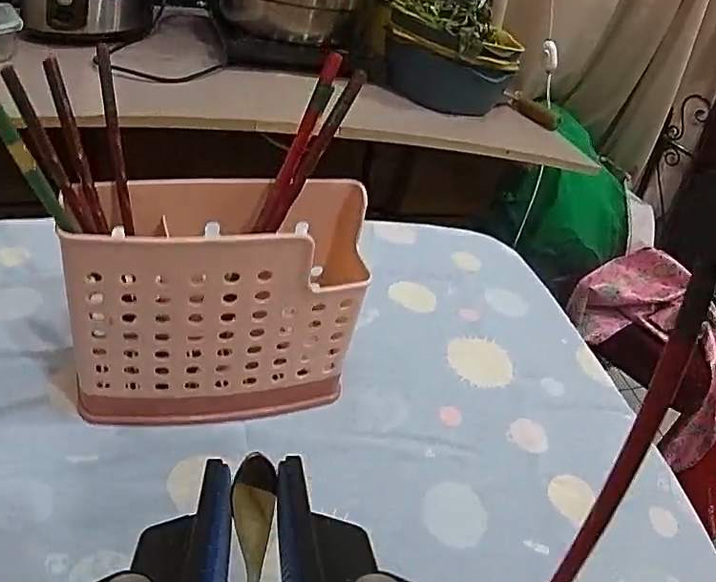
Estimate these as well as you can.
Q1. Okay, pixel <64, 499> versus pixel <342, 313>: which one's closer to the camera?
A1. pixel <64, 499>

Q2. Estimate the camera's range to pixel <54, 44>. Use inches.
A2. about 32.8 inches

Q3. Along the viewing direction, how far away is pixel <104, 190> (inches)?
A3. about 12.7 inches

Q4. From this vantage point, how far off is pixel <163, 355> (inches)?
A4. about 13.4 inches

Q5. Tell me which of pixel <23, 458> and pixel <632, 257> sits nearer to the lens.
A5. pixel <23, 458>

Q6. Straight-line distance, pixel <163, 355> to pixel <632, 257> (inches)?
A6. about 43.5 inches

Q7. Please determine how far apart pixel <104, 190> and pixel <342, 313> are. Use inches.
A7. about 6.5 inches

